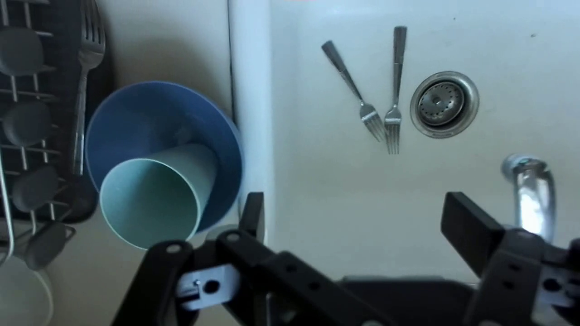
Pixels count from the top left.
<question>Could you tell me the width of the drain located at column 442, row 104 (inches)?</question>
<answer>4.5 inches</answer>
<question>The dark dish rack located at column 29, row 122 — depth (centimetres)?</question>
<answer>28.9 centimetres</answer>
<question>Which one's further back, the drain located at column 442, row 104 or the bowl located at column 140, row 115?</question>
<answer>The drain</answer>
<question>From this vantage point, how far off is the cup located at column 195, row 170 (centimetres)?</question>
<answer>31.2 centimetres</answer>
